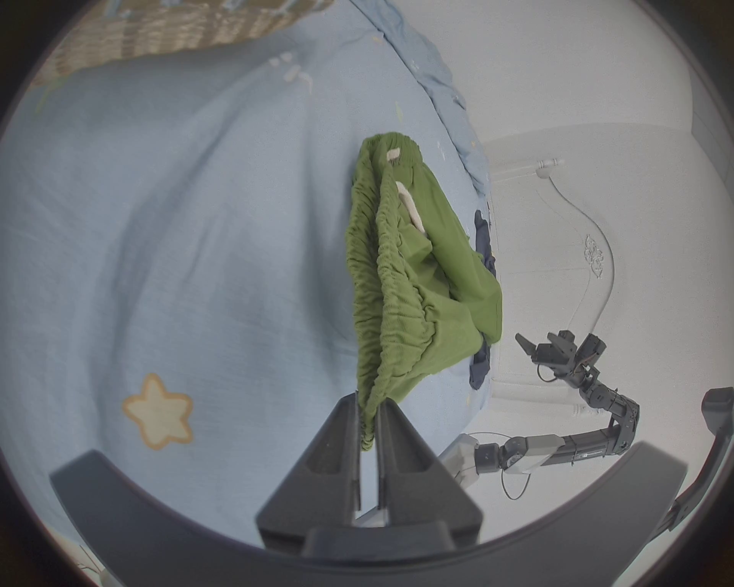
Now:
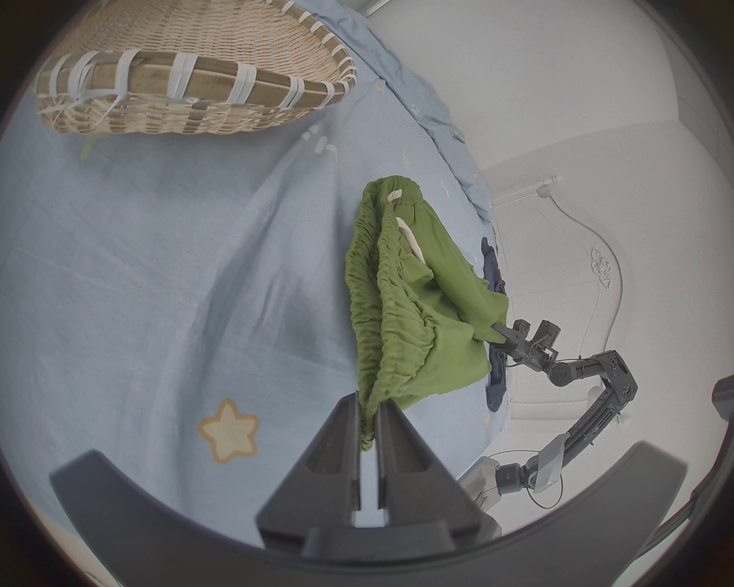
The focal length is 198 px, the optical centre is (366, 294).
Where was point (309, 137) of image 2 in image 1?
[278, 63]
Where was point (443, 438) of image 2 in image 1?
[423, 417]
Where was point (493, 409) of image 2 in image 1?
[475, 387]
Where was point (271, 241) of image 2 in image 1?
[213, 173]
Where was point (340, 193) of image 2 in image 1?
[313, 127]
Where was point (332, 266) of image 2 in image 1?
[294, 210]
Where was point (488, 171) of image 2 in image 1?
[487, 145]
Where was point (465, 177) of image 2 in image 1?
[463, 144]
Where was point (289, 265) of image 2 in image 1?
[234, 204]
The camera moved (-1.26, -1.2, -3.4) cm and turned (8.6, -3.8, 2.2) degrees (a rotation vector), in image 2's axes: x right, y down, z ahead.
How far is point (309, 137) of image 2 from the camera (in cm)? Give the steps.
Same point in image 1: (278, 63)
Lens distortion: too large to triangulate
Estimated depth ≈ 16.0 cm
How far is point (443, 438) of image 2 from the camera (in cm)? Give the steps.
Same point in image 1: (423, 417)
Lens distortion: too large to triangulate
Estimated depth ≈ 25.6 cm
